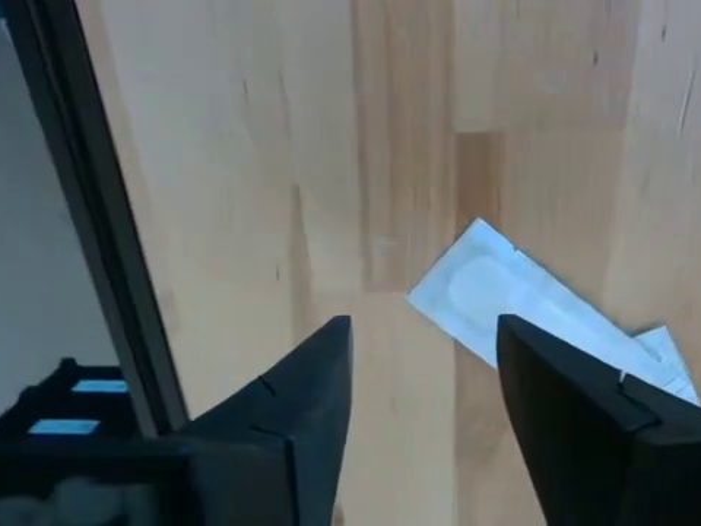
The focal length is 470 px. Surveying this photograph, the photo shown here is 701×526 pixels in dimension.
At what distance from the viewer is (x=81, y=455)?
0.035 meters

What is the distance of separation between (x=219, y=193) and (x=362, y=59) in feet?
0.183

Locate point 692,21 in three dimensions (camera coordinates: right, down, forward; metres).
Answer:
(0.080, -0.056, 0.103)

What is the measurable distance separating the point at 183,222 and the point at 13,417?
0.313 metres

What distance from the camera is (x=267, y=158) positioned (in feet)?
0.440

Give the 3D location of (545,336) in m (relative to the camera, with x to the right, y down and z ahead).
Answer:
(0.039, 0.015, 0.091)

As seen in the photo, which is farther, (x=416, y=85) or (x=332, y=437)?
(x=416, y=85)

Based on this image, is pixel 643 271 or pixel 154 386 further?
pixel 154 386

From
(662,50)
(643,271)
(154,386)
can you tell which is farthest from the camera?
(154,386)

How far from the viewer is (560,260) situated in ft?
0.431

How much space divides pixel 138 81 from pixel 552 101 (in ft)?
0.359

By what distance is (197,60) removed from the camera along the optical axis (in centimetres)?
12.7

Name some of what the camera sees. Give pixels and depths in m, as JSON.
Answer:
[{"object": "narrow white strip packet", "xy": [511, 298], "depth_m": 0.138}, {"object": "black frame rail", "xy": [86, 219], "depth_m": 0.150}]

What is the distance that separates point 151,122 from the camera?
13.6cm

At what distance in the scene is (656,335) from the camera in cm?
13.5

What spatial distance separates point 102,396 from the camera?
0.373m

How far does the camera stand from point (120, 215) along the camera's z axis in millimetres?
148

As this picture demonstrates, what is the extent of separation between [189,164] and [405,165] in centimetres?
6.2
